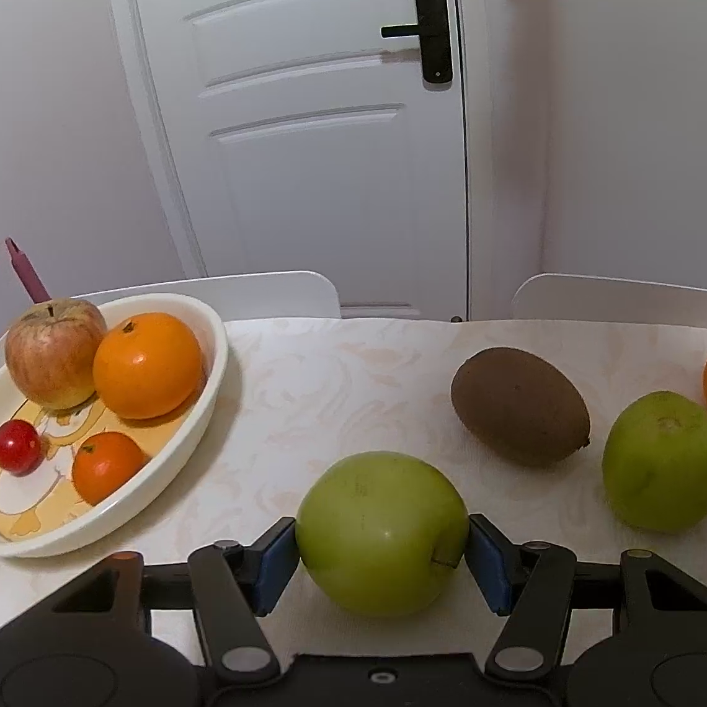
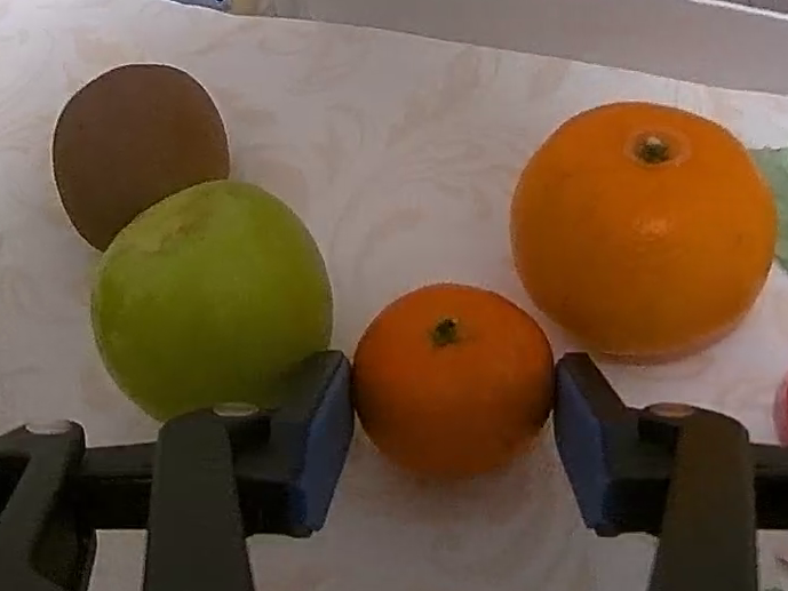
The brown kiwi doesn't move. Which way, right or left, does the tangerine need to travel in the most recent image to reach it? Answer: Left.
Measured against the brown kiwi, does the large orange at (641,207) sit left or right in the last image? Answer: Right.
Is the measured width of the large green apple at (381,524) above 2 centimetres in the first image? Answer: Yes.
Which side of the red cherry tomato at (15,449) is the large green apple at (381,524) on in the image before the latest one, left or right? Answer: Right.
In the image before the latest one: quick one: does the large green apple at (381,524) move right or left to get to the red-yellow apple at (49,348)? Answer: Left.
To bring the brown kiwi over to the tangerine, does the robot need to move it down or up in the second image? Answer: Down.
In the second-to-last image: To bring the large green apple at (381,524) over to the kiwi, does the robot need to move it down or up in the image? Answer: Up.
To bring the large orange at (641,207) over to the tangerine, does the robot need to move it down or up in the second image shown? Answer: Down.
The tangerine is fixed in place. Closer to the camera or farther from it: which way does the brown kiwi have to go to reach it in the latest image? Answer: Closer.
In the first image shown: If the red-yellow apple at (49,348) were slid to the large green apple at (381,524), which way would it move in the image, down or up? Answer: Down.
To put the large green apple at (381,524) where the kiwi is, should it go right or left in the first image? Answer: Right.
